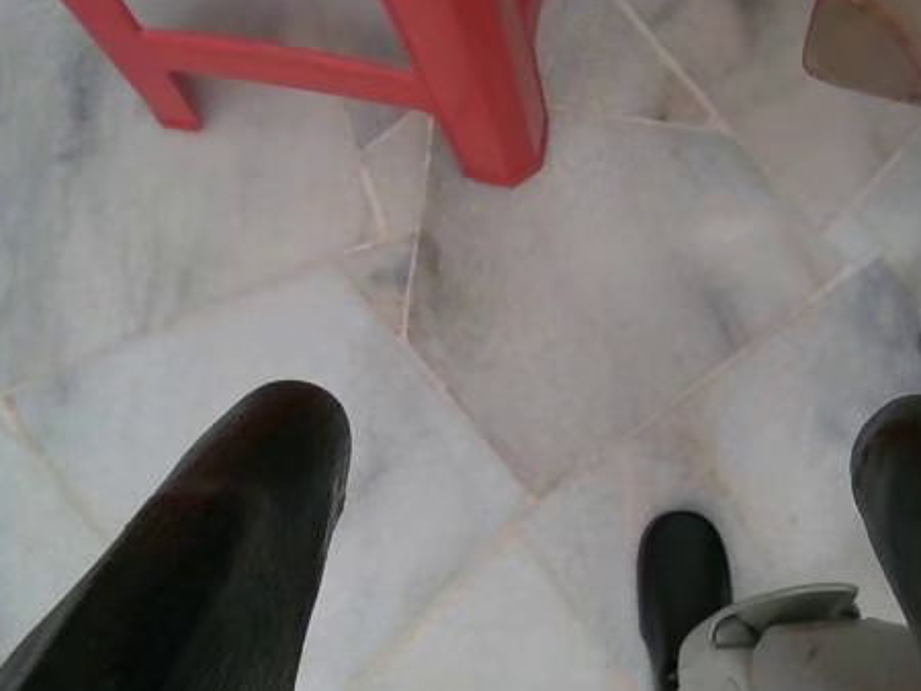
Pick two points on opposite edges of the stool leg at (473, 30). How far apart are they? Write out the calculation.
Actual span ≈ 7.5 cm
Endpoints: (412, 59), (521, 8)
Span in the image = √((521 - 412)² + (59 - 8)²) = 120 px
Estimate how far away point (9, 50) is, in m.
0.699
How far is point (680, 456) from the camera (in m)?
0.638
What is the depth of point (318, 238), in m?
0.667
